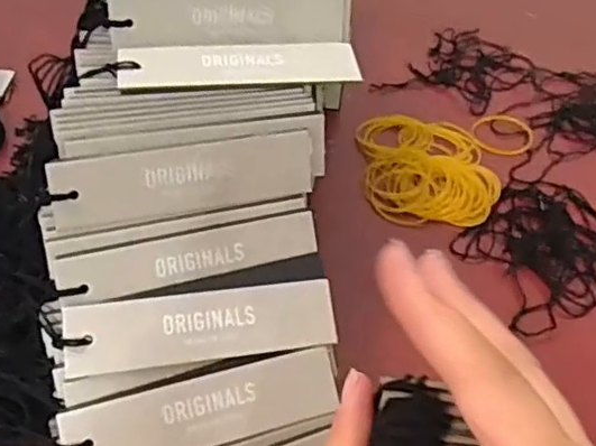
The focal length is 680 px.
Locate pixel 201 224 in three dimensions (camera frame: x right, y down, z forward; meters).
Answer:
(-0.047, 0.001, 0.334)

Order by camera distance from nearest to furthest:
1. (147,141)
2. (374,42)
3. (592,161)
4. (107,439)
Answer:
(107,439)
(147,141)
(592,161)
(374,42)

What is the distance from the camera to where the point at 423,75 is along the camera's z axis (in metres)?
0.573

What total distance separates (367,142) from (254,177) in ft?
0.610

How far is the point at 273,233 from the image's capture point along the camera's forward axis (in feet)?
1.113

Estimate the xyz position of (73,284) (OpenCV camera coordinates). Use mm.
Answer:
(-104, 28, 312)

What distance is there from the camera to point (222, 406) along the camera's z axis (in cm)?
31.3

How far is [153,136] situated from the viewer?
330 mm

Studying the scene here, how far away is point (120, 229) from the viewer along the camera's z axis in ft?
1.058

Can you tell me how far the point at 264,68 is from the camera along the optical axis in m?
0.363

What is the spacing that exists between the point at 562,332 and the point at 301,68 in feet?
0.714

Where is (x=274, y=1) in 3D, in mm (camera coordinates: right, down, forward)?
(-13, -120, 370)

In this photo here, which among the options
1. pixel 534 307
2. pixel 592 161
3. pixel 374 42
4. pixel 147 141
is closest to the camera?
pixel 147 141

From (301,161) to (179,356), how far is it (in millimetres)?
113

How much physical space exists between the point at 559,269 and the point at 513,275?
0.094ft

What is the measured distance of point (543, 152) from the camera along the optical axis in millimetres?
518

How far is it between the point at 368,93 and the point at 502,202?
5.54 inches

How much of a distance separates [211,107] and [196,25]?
52mm

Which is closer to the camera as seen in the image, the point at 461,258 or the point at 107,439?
the point at 107,439

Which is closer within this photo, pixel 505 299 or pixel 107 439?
pixel 107 439

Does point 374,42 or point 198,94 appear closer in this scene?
point 198,94

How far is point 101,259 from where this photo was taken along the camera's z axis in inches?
12.51

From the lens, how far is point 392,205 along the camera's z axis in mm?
465
